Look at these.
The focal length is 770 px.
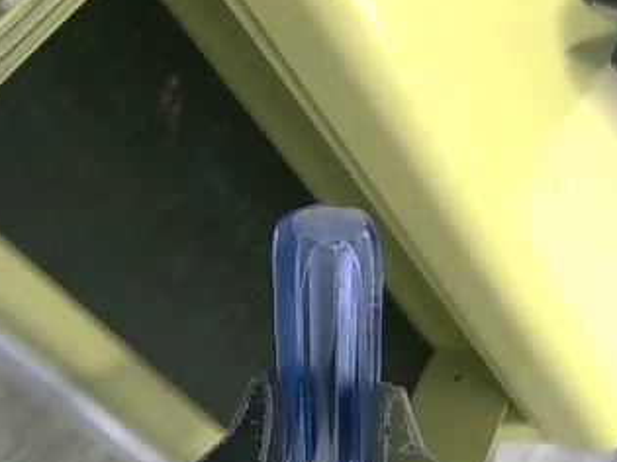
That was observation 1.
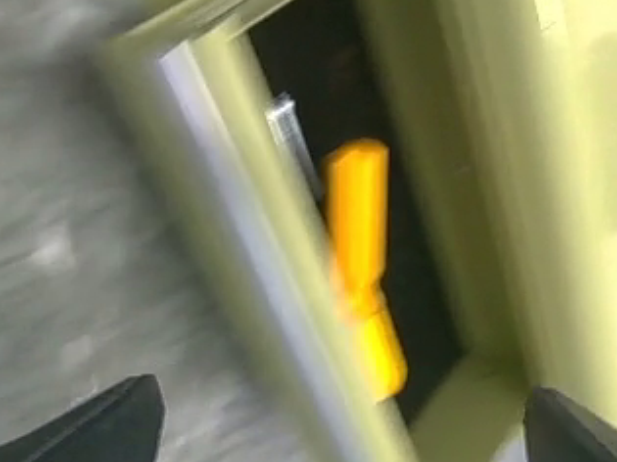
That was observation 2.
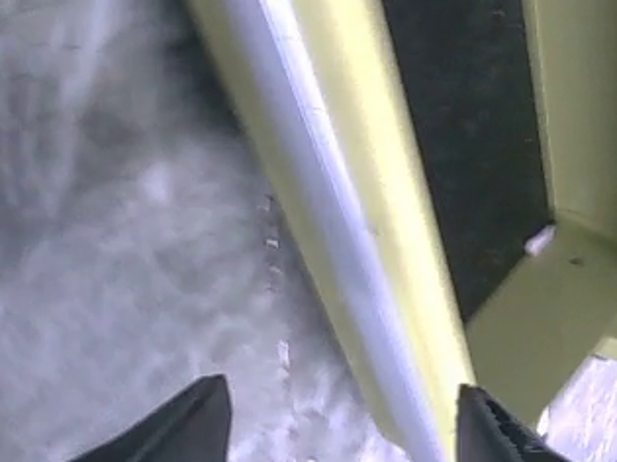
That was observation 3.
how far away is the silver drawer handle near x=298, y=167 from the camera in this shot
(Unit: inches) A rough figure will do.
Approx. 7 in
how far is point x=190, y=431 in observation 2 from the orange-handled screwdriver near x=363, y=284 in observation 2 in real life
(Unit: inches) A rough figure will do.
Approx. 5 in
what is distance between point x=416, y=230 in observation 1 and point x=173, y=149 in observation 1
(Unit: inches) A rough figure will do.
Approx. 4 in
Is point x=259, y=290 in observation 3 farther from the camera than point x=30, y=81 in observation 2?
No
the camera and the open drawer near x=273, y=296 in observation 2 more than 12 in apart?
No
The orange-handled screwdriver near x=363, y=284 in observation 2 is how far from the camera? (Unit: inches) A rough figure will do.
Approx. 11 in
